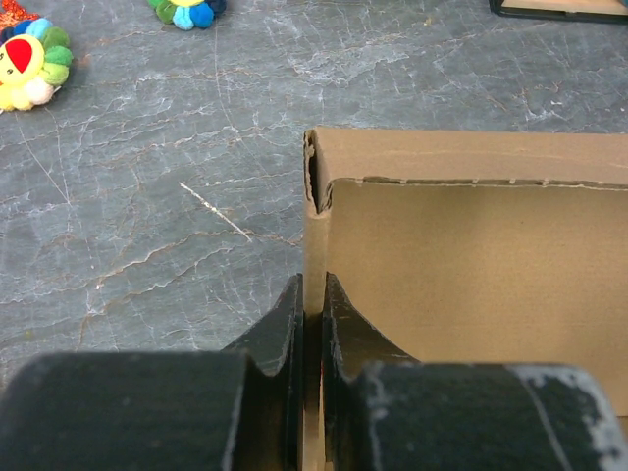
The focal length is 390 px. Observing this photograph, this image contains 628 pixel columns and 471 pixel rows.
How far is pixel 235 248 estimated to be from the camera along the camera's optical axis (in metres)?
0.260

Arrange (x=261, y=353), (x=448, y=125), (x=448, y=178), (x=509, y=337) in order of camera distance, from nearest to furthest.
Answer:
(x=261, y=353) → (x=448, y=178) → (x=509, y=337) → (x=448, y=125)

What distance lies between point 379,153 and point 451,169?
22 millimetres

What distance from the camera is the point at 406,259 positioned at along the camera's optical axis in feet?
0.583

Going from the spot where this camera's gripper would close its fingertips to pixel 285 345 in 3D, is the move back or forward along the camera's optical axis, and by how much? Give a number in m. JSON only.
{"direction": "back", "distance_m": 0.068}

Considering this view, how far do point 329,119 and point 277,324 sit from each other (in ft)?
0.759

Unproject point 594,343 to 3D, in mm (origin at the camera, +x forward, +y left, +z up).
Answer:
(212, -153, -59)

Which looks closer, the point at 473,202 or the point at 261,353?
the point at 261,353

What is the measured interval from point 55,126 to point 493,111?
1.104ft

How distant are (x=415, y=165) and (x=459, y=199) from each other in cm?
7.1

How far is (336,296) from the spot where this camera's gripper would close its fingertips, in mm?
33

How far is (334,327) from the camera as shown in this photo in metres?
0.092

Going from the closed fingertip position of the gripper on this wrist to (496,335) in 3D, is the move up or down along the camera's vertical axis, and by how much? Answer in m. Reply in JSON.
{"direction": "down", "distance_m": 0.032}

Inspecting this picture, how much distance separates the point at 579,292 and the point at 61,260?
1.012 ft

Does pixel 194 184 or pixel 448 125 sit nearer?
pixel 194 184

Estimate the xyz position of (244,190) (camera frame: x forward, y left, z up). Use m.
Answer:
(0.274, 0.053, 0.033)

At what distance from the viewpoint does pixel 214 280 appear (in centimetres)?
25.3

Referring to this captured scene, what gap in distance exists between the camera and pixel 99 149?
10.87 inches

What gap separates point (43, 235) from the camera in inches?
10.02

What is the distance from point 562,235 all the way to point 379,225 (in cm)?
9.2

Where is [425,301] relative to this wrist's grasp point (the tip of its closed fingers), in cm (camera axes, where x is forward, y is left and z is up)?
(3.6, -5.3, -1.3)

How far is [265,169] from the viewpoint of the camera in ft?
0.919

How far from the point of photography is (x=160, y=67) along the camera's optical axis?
301mm

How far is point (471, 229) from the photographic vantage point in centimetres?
17.7

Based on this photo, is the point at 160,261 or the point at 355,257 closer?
the point at 355,257

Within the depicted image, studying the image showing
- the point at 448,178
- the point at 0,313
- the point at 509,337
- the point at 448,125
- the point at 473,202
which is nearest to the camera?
the point at 448,178

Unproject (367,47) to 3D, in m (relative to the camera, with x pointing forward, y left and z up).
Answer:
(0.321, -0.040, 0.159)
